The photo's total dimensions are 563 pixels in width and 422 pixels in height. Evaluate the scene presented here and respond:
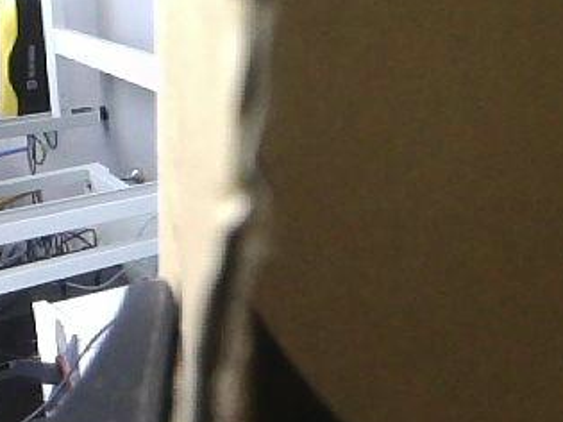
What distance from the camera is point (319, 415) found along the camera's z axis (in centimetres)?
8.6

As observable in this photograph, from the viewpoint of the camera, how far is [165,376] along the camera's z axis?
0.305ft

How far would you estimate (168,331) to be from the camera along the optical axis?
0.10 meters

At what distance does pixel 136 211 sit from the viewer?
1.99 meters

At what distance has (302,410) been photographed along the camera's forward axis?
0.09m

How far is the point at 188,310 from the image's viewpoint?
0.10 metres
